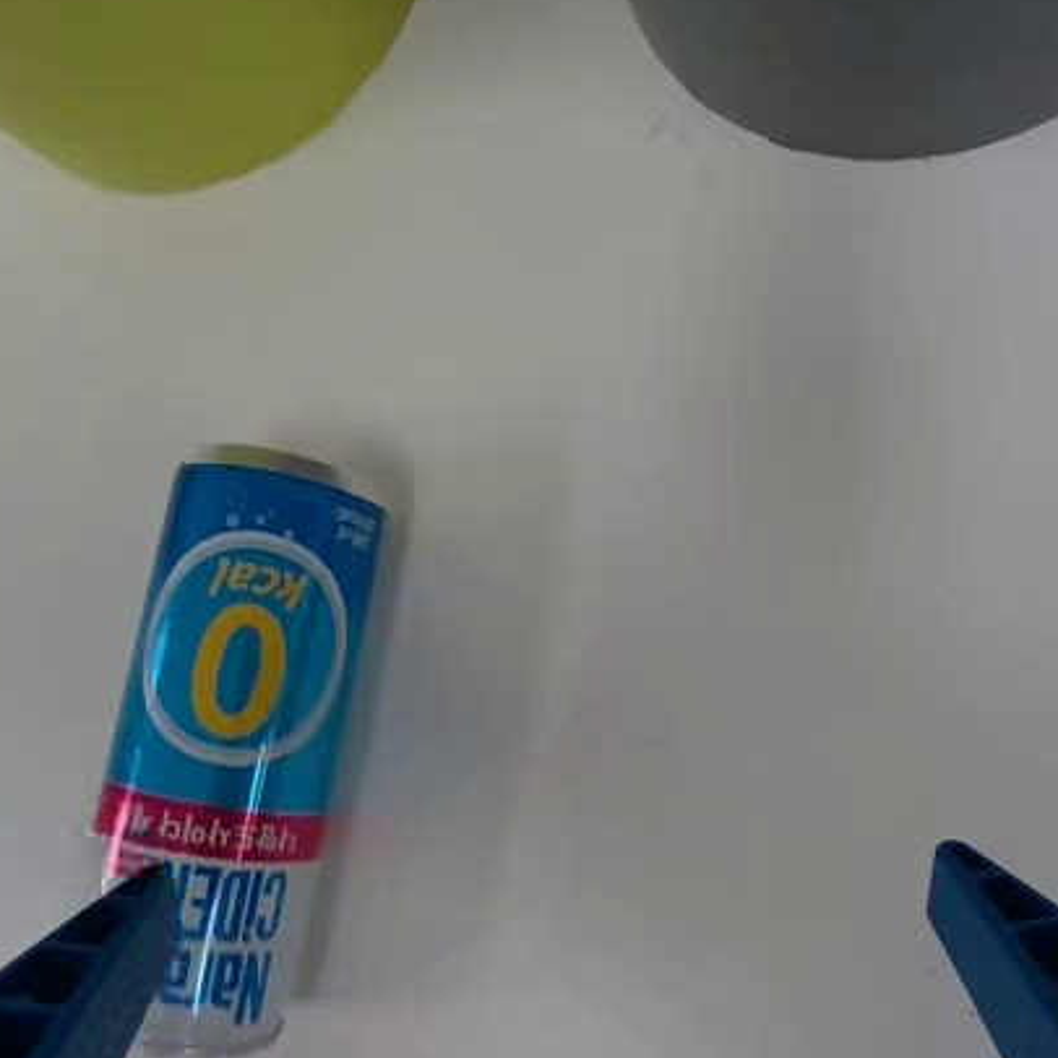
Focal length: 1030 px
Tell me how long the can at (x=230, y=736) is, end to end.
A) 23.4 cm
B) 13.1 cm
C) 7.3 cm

B

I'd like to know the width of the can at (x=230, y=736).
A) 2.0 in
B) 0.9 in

A

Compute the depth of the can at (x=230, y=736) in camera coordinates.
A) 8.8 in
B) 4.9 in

A

